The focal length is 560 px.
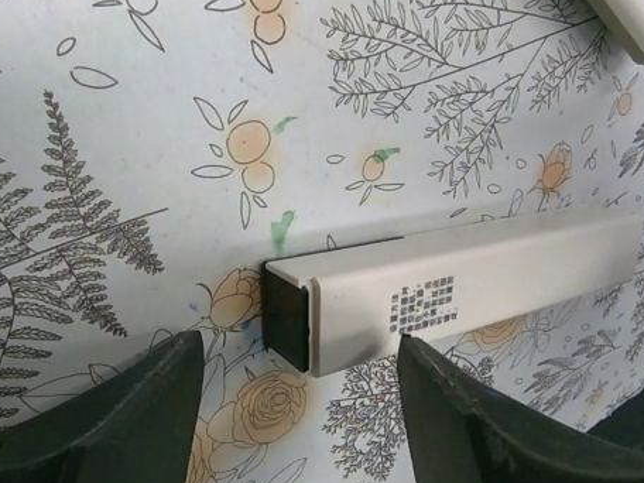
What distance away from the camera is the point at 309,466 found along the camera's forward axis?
0.188m

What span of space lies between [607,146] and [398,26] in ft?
0.404

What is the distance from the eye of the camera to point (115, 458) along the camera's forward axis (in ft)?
0.267

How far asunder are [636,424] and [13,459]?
13.88 inches

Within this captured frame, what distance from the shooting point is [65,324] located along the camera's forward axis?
13.3 cm

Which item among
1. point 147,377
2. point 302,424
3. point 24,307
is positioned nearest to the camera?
point 147,377

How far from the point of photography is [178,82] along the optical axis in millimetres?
135

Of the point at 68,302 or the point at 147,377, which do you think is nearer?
the point at 147,377

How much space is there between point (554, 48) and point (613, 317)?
142mm

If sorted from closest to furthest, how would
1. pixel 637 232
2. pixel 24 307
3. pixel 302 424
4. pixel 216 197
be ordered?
1. pixel 24 307
2. pixel 216 197
3. pixel 302 424
4. pixel 637 232

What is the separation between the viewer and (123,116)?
5.11 inches

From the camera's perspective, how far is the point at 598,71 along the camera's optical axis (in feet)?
0.727

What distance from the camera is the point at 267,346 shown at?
16.4cm

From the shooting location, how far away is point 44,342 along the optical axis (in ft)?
0.429

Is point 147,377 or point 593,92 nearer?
point 147,377

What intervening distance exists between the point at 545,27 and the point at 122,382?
18.2 centimetres

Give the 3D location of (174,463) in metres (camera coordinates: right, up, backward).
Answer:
(-0.032, -0.049, -0.117)

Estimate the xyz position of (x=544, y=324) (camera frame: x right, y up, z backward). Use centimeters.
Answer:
(9.8, -3.7, -24.5)

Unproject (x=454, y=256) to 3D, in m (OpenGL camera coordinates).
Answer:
(0.039, -0.005, -0.167)

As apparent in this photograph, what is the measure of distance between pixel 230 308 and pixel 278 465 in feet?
0.202

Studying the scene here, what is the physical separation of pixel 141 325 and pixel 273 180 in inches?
2.08

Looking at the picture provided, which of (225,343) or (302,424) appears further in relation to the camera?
(302,424)

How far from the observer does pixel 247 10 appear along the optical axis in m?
0.141
